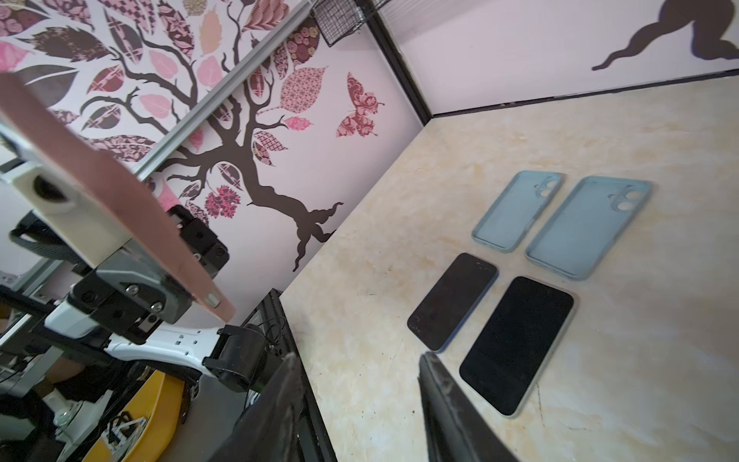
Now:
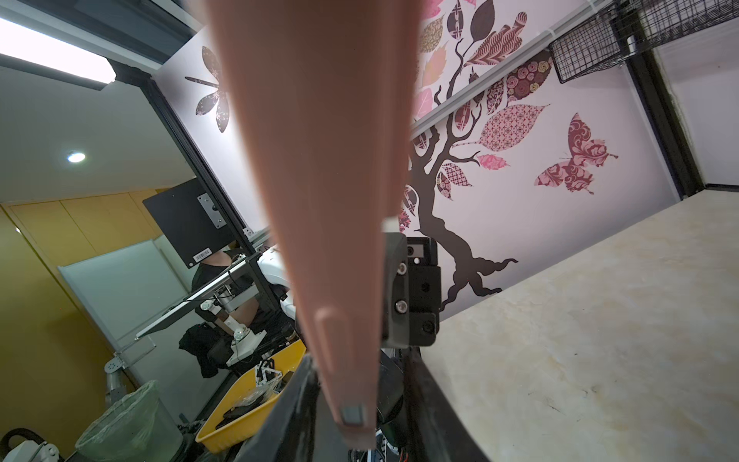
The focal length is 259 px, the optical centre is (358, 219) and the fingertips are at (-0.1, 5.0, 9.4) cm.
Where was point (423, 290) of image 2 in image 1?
[199, 237]
